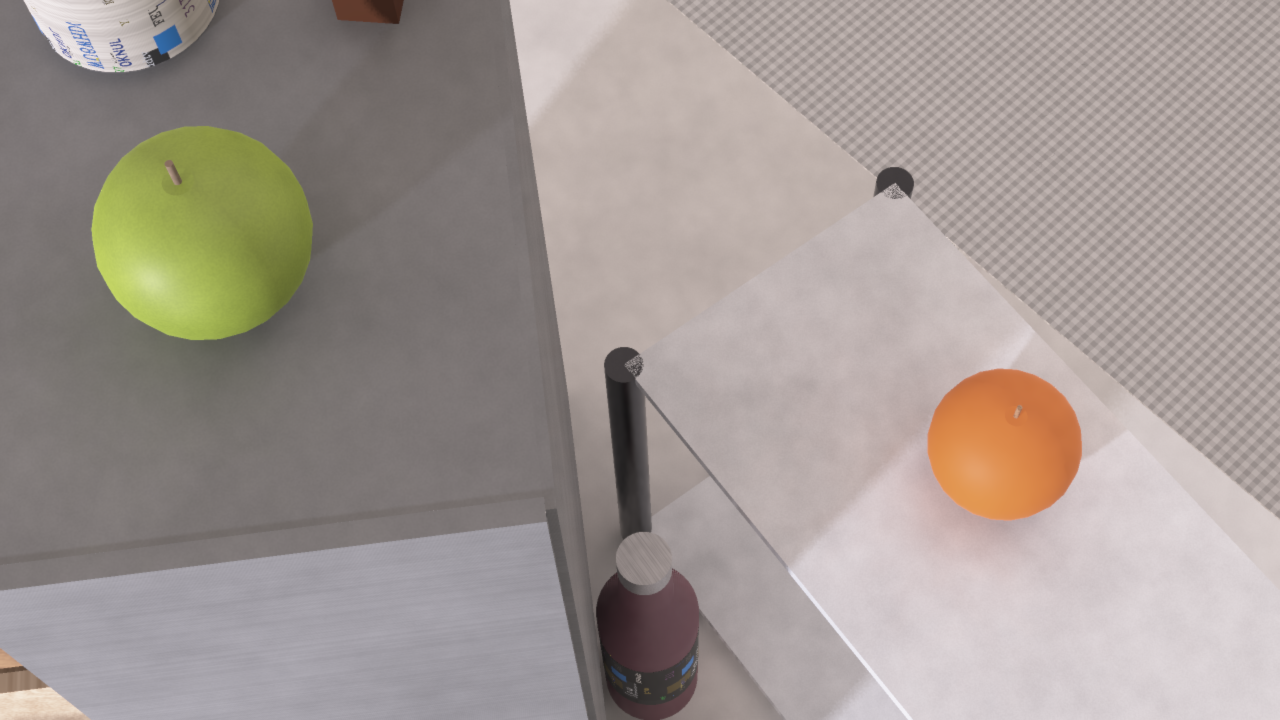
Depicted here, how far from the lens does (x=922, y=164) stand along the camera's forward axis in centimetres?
203.1

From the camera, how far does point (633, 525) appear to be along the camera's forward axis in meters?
1.13

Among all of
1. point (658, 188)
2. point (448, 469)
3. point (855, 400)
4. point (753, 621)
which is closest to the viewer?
point (448, 469)

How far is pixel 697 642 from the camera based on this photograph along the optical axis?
1.03 metres

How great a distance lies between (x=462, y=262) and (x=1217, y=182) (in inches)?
63.82

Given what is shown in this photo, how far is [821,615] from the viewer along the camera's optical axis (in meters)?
1.13

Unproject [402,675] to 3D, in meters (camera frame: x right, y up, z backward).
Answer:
(-0.091, -0.121, -0.663)

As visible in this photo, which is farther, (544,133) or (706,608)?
(544,133)

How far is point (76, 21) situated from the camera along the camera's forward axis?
58.1 centimetres

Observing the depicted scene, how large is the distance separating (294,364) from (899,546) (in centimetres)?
41.8

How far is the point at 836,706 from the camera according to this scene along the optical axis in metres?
1.11

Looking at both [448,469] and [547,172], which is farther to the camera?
[547,172]

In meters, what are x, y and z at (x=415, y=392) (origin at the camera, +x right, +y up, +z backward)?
(-0.072, -0.010, -0.555)

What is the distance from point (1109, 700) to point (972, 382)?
17.0 cm

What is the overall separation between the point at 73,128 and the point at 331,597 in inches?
7.42

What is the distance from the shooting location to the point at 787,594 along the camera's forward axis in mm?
1140

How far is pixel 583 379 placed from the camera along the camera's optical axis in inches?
48.03

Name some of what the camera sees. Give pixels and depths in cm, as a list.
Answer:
- bottle [648, 630]: 96.8 cm
